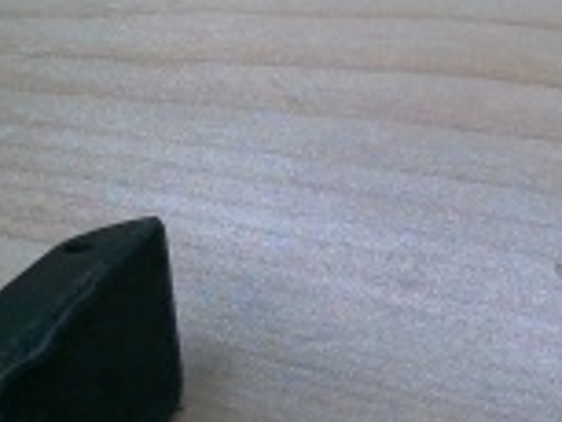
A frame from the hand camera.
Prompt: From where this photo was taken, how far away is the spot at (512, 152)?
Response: 113 mm

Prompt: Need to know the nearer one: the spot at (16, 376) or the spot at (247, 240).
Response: the spot at (16, 376)

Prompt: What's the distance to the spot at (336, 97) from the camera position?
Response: 123 mm

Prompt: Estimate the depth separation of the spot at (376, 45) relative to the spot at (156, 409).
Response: 34 mm

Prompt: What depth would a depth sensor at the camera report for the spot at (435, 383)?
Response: 99 mm

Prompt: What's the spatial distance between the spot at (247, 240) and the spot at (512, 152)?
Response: 40 mm

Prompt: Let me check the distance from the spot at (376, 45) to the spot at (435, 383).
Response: 55 mm

